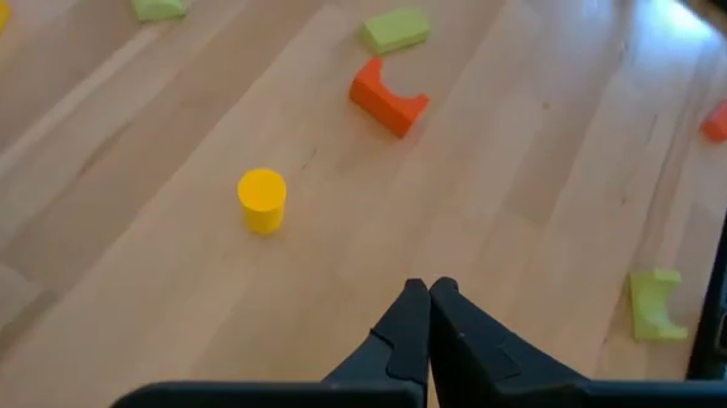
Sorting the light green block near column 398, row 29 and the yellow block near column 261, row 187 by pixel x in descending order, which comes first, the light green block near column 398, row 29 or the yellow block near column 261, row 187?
The light green block.

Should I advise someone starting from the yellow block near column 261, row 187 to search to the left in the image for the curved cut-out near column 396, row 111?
No.

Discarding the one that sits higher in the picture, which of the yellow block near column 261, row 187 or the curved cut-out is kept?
The yellow block.

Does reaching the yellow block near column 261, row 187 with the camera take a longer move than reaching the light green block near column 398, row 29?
No.

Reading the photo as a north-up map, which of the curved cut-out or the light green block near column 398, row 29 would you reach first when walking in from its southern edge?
The curved cut-out.

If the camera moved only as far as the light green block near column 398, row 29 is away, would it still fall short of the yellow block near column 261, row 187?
No.

